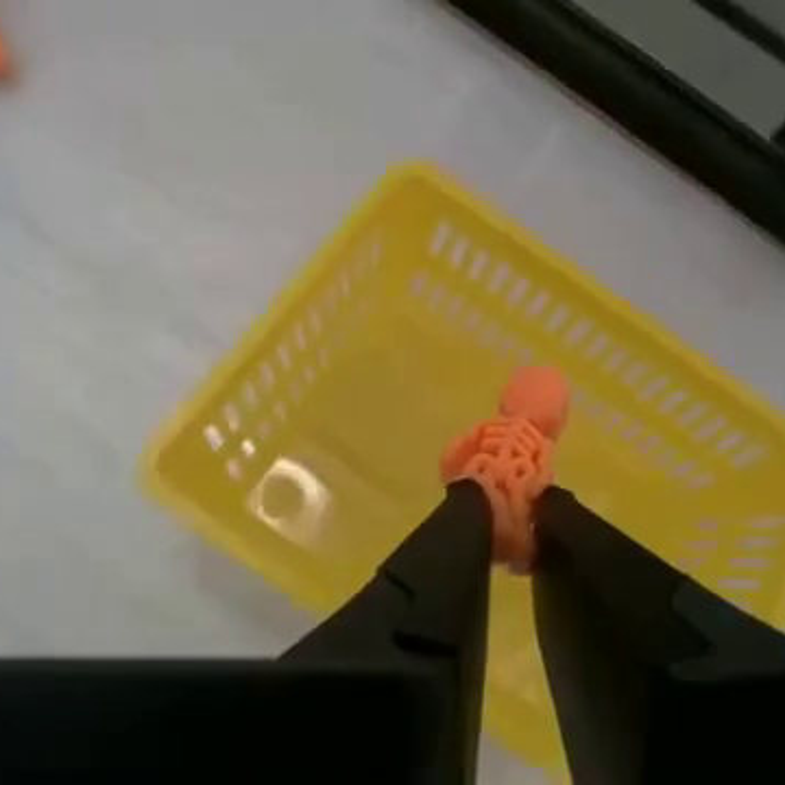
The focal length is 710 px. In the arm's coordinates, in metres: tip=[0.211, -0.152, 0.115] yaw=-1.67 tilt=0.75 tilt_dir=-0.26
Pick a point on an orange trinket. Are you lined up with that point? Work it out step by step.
Orange trinket: at (509, 437)
Going straight down, the gripper lands at: (420, 594)
Error right in the image ≈ 0.001 m
Error up in the image ≈ 0.013 m
Image right, in the arm's axes = (cos(yaw), sin(yaw)) = (cos(-1.67), sin(-1.67)) = (-0.099, -0.995)
Image up, in the arm's axes = (-sin(yaw), cos(yaw)) = (0.995, -0.099)
Move = error right × image right + error up × image up = 0.001 × (-0.099, -0.995) + 0.013 × (0.995, -0.099) = (0.013, -0.002) m
New position = tip + move = (0.211, -0.152) + (0.013, -0.002) = (0.224, -0.154) m
Distance to move = √(0.013² + (-0.002)²) = 0.013 m
Lined up (within 0.02 m)? 0.013 < 0.02, so yes
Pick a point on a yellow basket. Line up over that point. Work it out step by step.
Yellow basket: at (393, 393)
Going straight down, the gripper lands at: (420, 594)
Error right in the image ≈ -0.010 m
Error up in the image ≈ 0.062 m
Image right, in the arm's axes = (cos(yaw), sin(yaw)) = (cos(-1.67), sin(-1.67)) = (-0.099, -0.995)
Image up, in the arm's axes = (-sin(yaw), cos(yaw)) = (0.995, -0.099)
Move = error right × image right + error up × image up = -0.010 × (-0.099, -0.995) + 0.062 × (0.995, -0.099) = (0.063, 0.004) m
New position = tip + move = (0.211, -0.152) + (0.063, 0.004) = (0.274, -0.148) m
Distance to move = √(0.063² + 0.004²) = 0.063 m
Lined up before the move (within 0.02 m)? 0.063 ≥ 0.02, so no
